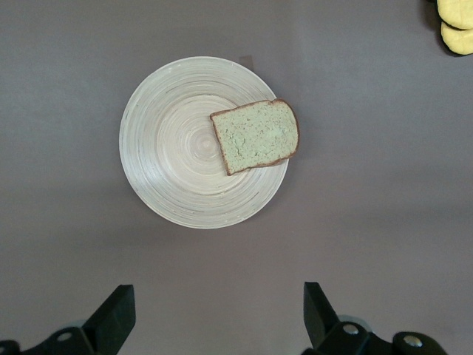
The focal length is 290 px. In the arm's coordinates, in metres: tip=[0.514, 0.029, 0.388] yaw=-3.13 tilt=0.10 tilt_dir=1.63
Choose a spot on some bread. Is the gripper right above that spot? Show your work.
Bread: at (256, 136)
Spot straight below the gripper: (232, 175)
Offset right in the image ≈ 0.044 m
Offset up in the image ≈ 0.071 m
Image right, in the arm's axes = (cos(yaw), sin(yaw)) = (cos(-3.13), sin(-3.13)) = (-1.000, -0.012)
Image up, in the arm's axes = (-sin(yaw), cos(yaw)) = (0.012, -1.000)
Move = offset right × image right + offset up × image up = 0.044 × (-1.000, -0.012) + 0.071 × (0.012, -1.000) = (-0.043, -0.072) m
New position = tip + move = (0.514, 0.029) + (-0.043, -0.072) = (0.471, -0.043) m
Length of the move = √((-0.043)² + (-0.072)²) = 0.084 m
Lined up (within 0.02 m)? 0.084 ≥ 0.02, so no
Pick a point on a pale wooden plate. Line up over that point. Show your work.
Pale wooden plate: at (177, 147)
Spot straight below the gripper: (232, 175)
Offset right in the image ≈ -0.100 m
Offset up in the image ≈ 0.053 m
Image right, in the arm's axes = (cos(yaw), sin(yaw)) = (cos(-3.13), sin(-3.13)) = (-1.000, -0.012)
Image up, in the arm's axes = (-sin(yaw), cos(yaw)) = (0.012, -1.000)
Move = offset right × image right + offset up × image up = -0.100 × (-1.000, -0.012) + 0.053 × (0.012, -1.000) = (0.101, -0.052) m
New position = tip + move = (0.514, 0.029) + (0.101, -0.052) = (0.615, -0.023) m
Length of the move = √(0.101² + (-0.052)²) = 0.114 m
Lined up already (within 0.02 m)? 0.114 ≥ 0.02, so no
